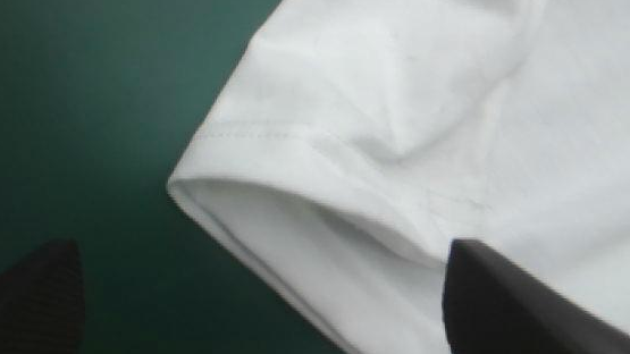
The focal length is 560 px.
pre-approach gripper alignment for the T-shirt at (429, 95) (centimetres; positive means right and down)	[5.2, -1.9]
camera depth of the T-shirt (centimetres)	18.0
